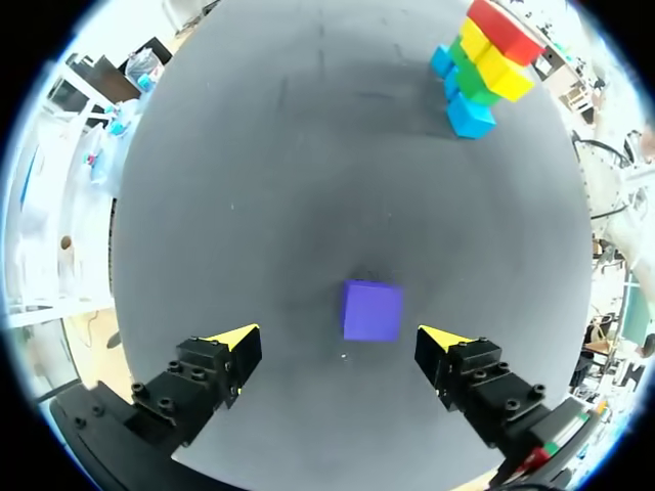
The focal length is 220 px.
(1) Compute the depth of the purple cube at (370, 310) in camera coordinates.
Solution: Close to 11.1 centimetres.
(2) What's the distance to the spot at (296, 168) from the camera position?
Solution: Around 14.2 centimetres.
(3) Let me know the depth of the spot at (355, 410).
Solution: Depth: 13.7 centimetres.
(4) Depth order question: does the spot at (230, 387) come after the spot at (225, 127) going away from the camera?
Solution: no
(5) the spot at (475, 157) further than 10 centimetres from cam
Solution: yes
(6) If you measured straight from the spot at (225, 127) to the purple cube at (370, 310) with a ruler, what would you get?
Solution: About 17.6 centimetres.
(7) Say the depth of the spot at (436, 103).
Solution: I'd say 15.2 centimetres.
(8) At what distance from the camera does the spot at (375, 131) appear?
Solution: Estimated at 14.7 centimetres.
